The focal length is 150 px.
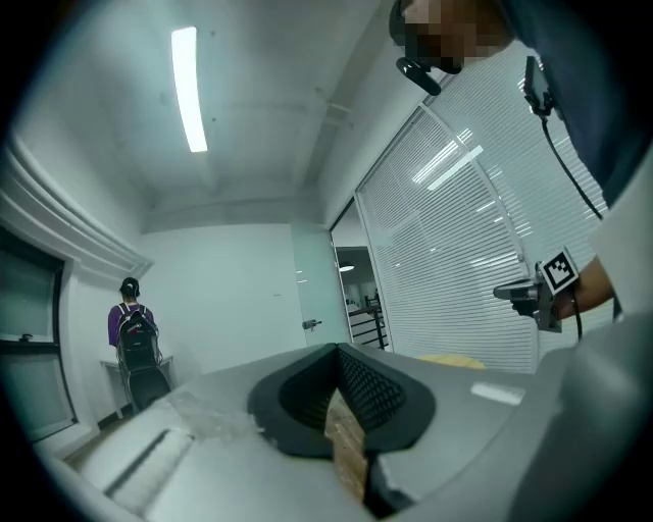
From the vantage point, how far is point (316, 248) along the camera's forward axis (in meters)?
2.33

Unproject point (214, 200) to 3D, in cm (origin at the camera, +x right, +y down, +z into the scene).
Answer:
(-191.6, -103.8, 210.8)

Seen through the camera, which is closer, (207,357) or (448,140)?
(448,140)

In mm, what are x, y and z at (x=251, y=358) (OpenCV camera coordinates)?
(-1005, 1228, 1659)

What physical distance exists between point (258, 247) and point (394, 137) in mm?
2090

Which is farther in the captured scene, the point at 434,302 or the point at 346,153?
the point at 346,153

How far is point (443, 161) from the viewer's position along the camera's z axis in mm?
762

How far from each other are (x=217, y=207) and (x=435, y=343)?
10.507ft

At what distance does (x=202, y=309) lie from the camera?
63.60 inches

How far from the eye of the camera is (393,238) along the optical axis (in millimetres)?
1271

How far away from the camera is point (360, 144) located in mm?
1415

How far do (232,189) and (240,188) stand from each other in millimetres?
145

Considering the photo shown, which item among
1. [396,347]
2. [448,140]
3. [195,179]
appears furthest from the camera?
[195,179]

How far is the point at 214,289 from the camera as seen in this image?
1.75 m

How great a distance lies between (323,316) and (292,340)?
21.18 inches

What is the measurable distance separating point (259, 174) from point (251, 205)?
0.58 m

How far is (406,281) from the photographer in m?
1.17

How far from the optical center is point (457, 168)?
0.69 metres

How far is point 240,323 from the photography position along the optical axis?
1.75 meters

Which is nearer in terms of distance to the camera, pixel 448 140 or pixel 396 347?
pixel 448 140

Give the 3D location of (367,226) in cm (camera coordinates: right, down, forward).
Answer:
(39.6, -37.7, 157.0)

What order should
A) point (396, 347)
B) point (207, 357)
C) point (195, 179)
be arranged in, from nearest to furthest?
1. point (396, 347)
2. point (207, 357)
3. point (195, 179)

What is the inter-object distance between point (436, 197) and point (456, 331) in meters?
0.90
